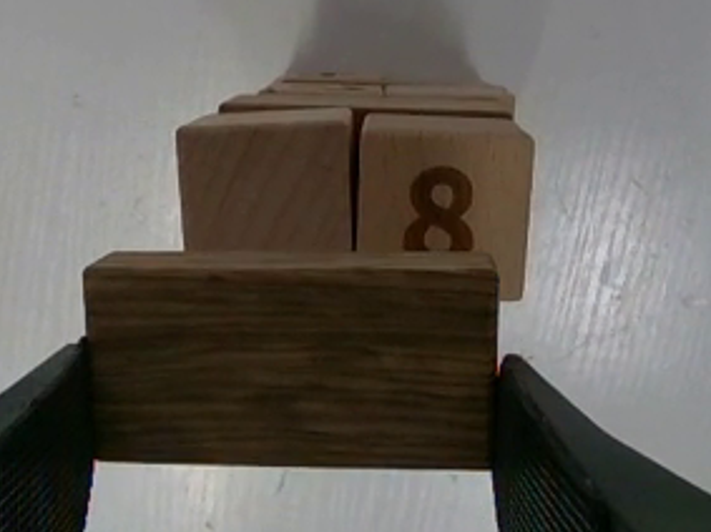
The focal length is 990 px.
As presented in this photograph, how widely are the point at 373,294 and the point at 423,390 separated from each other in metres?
0.016

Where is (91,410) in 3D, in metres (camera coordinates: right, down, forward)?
(-0.038, 0.021, 0.141)

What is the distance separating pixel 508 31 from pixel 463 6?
1.5 cm

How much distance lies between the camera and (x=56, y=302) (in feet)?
1.040

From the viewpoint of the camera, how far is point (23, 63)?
29.8 cm

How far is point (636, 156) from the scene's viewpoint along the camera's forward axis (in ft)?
0.988

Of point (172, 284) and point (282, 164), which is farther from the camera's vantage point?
point (282, 164)

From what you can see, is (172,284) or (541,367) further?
(541,367)

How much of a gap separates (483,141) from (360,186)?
0.073 feet

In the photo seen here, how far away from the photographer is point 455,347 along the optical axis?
5.53 inches

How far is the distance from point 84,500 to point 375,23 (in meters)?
0.194

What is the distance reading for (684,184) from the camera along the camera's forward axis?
0.993 ft

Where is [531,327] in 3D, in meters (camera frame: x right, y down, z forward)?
(0.056, 0.020, 0.315)

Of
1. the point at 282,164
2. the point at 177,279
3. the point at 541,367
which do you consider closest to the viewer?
the point at 177,279

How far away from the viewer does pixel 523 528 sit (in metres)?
0.123

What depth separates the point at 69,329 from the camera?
319mm

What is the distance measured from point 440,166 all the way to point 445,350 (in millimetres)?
40

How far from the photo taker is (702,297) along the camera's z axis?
311 millimetres

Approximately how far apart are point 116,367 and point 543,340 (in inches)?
7.81

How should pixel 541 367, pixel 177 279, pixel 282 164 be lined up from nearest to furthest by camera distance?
pixel 177 279 → pixel 282 164 → pixel 541 367

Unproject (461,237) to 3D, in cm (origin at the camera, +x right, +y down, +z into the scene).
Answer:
(1.8, -0.5, 17.1)

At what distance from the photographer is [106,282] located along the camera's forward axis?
0.461ft
